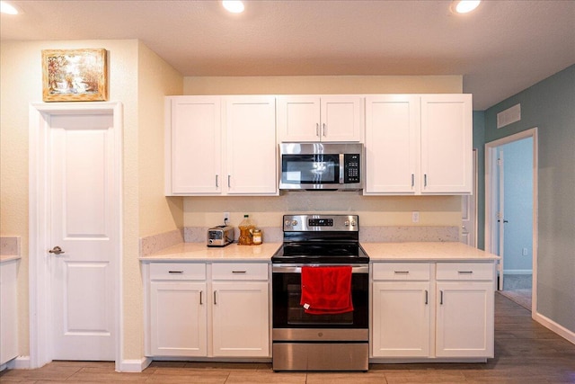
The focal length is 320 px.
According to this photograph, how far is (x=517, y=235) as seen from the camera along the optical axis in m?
5.05

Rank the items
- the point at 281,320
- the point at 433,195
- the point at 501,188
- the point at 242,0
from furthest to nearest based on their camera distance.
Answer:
the point at 501,188 > the point at 433,195 > the point at 281,320 > the point at 242,0

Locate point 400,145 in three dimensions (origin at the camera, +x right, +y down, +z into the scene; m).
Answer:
(1.00, -0.41, 2.80)

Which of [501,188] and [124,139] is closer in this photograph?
[124,139]

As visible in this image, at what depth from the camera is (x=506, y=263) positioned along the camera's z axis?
510 cm

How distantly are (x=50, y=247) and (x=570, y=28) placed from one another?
13.9 feet

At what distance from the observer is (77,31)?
2332mm

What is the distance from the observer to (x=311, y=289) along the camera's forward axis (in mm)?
2336

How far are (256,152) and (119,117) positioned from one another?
1.12 m

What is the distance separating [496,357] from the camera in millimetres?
2662

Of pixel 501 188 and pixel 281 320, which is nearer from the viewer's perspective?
pixel 281 320

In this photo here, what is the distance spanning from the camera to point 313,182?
276 centimetres

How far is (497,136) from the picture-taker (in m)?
4.17

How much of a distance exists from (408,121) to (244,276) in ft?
6.32

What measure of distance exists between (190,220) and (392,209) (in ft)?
6.67

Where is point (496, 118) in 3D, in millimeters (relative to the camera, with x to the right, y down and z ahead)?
(2764, -975, 4184)

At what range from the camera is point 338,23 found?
2.20 metres

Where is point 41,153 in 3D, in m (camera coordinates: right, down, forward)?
(-1.94, -0.31, 2.50)

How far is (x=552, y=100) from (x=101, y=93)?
4168 mm

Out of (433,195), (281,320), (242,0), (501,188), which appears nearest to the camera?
(242,0)

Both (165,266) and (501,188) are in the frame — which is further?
(501,188)

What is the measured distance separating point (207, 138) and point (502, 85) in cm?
319

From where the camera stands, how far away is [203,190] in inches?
113
